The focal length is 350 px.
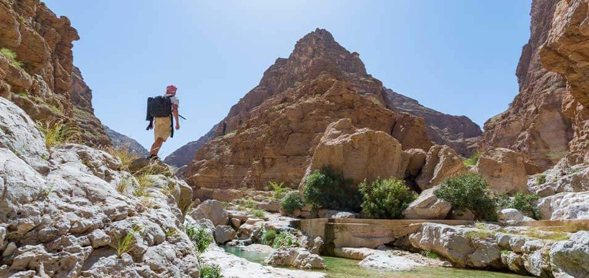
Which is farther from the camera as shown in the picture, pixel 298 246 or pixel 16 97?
pixel 298 246

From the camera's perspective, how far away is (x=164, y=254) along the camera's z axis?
419 centimetres

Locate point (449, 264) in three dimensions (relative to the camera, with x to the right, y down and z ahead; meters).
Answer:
(5.32, 4.27, 11.80)

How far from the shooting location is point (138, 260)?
382 centimetres

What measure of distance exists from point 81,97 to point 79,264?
7362 cm

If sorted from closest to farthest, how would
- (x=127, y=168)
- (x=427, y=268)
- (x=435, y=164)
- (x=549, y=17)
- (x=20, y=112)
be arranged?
(x=20, y=112) < (x=127, y=168) < (x=427, y=268) < (x=435, y=164) < (x=549, y=17)

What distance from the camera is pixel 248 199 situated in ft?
126

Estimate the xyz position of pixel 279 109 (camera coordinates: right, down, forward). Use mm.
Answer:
(-2907, -5523, 65062)

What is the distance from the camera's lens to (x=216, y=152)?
2840 inches

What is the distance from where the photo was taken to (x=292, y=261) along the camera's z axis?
11680mm

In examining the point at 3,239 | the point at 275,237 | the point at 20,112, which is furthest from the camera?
the point at 275,237

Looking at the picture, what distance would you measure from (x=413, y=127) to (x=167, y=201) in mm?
53964

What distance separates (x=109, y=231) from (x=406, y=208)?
50.6ft

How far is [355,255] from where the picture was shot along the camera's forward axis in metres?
14.1

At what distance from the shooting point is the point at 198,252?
25.7 feet

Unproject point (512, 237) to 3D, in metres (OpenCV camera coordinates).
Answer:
(6.75, 3.05, 10.70)

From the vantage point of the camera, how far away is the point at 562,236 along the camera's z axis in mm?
9734

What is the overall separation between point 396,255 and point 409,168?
1401 cm

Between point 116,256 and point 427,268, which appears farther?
point 427,268

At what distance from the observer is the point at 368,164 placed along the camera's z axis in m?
25.3

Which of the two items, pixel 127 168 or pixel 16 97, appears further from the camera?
pixel 16 97

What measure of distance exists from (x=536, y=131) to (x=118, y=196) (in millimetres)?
67273

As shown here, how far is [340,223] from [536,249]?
325 inches
